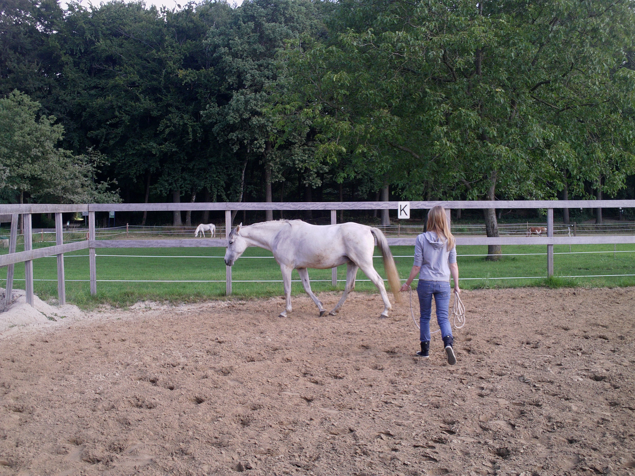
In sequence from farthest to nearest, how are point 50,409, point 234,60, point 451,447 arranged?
point 234,60, point 50,409, point 451,447

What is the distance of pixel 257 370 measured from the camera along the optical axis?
4.30 metres

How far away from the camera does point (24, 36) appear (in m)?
32.6

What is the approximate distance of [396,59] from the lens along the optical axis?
12.5 m

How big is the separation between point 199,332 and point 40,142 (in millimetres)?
24031

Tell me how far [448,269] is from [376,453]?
2.24m

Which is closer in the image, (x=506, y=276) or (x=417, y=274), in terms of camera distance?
(x=417, y=274)

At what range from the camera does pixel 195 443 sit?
2.91 m

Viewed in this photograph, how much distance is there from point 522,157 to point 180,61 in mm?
24387

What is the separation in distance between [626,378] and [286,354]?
2909 millimetres

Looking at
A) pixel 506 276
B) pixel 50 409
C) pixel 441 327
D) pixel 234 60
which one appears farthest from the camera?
pixel 234 60

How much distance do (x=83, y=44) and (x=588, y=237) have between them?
112ft

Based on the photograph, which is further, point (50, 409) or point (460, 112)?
point (460, 112)

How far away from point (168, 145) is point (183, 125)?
1.52 meters

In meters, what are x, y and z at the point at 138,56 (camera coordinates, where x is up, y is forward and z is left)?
(12.18, 32.69, 12.03)

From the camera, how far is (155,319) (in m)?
6.53

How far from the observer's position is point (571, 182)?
587 inches

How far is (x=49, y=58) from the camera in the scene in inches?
1302

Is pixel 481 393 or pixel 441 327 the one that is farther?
pixel 441 327

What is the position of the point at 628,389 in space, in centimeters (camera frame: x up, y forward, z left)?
(-110, 353, -225)

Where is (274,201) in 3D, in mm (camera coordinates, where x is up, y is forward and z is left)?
(2914, 38844, 3389)

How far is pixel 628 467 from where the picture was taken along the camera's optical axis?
246 centimetres

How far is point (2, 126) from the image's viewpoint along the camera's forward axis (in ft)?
81.9
